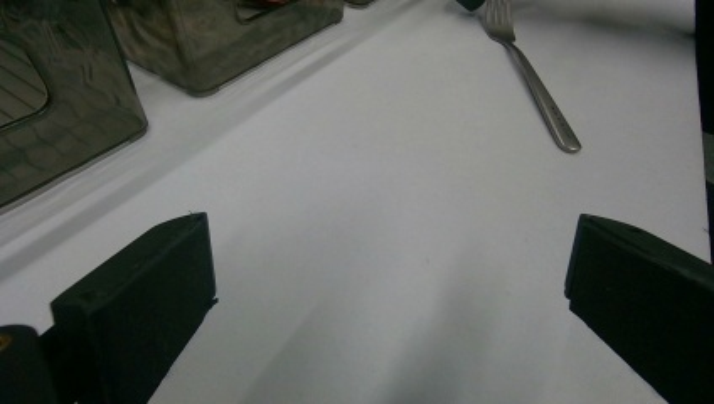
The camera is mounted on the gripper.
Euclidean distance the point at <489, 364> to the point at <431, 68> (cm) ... 19.9
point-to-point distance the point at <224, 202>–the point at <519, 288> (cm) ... 13.2
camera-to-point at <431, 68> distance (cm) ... 25.7
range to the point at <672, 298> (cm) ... 6.3
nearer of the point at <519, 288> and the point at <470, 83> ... point at <519, 288>
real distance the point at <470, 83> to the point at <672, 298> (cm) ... 21.2
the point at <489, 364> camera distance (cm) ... 12.9
